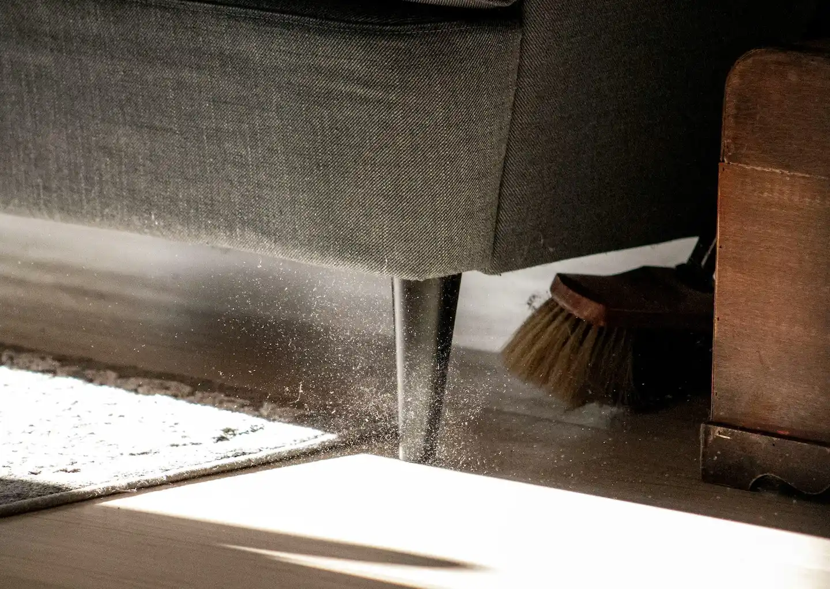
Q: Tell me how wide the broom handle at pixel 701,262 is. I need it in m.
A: Something like 0.026 m.
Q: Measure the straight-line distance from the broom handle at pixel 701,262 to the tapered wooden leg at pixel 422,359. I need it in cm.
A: It comes to 39.2 cm.
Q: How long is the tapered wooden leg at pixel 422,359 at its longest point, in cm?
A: Looks like 15.4 cm.
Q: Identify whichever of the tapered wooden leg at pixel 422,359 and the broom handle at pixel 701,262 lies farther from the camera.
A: I think the broom handle.
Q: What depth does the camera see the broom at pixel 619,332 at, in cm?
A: Its depth is about 148.3 cm.
